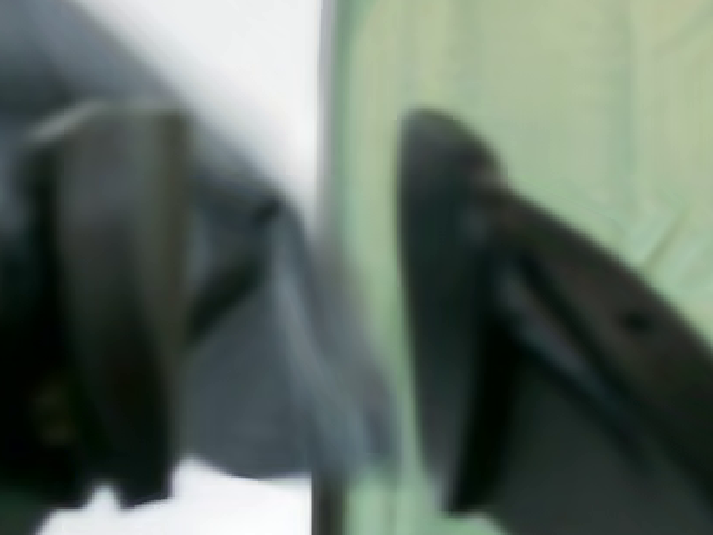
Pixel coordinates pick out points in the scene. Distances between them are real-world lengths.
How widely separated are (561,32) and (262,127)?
14.4cm

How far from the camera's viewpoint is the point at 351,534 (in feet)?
1.12

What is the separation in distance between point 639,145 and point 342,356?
6.83 inches

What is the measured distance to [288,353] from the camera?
328mm

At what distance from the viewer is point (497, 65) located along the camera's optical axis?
0.39 meters

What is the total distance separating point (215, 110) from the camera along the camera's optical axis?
0.34m

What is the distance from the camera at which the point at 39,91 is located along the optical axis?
0.27m

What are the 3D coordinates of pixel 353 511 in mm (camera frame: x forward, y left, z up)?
(342, 2, -87)

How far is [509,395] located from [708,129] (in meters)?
0.39

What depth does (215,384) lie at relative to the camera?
12.44 inches

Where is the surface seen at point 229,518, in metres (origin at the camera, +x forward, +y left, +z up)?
(0.325, 0.044, -0.085)

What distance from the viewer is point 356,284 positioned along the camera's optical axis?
34.8 cm

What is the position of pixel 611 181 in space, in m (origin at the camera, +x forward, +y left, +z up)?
(0.413, -0.107, 0.037)

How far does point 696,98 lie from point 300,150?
20.0 cm

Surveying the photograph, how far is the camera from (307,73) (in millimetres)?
357

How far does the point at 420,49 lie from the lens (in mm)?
373
